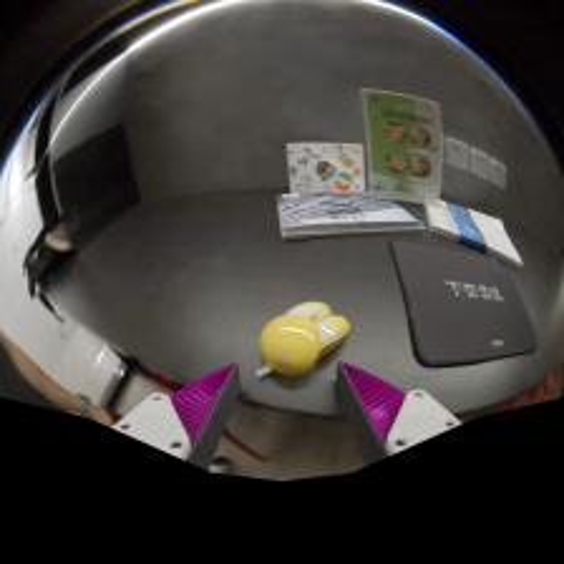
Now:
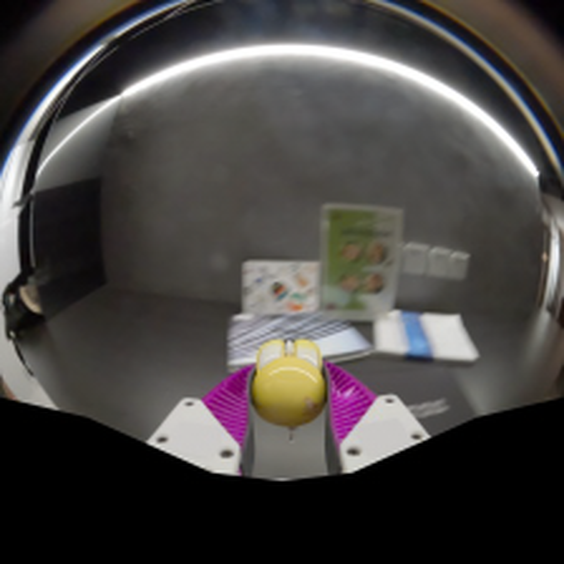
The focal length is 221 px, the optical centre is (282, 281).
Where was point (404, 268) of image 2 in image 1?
[447, 160]
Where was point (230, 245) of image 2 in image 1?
[269, 132]
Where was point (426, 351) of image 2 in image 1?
[478, 238]
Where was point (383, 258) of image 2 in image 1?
[428, 141]
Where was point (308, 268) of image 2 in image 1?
[352, 149]
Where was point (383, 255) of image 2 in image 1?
[428, 139]
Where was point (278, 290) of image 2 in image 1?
[324, 170]
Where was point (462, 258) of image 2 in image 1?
[501, 167]
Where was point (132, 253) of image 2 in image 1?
[166, 162]
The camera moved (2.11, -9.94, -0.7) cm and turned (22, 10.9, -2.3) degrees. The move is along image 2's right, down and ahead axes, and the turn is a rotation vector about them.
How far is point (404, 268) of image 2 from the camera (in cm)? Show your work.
Same point in image 1: (447, 160)
Lens distortion: too large to triangulate
Depth by eye ≈ 61.6 cm
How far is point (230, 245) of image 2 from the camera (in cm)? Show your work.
Same point in image 1: (269, 132)
Lens distortion: too large to triangulate
Depth by eye ≈ 65.6 cm
